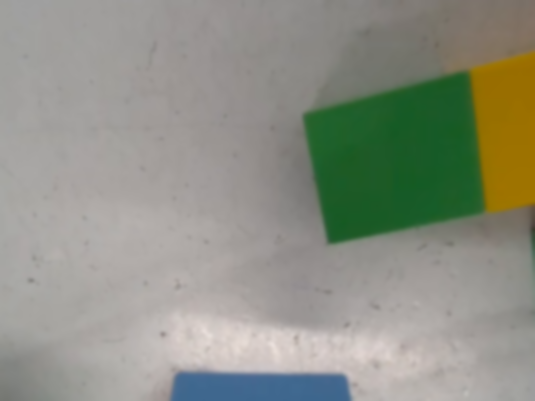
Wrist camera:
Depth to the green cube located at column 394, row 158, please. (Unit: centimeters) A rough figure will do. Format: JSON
{"value_cm": 11}
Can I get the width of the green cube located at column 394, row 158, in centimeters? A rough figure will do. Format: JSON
{"value_cm": 4}
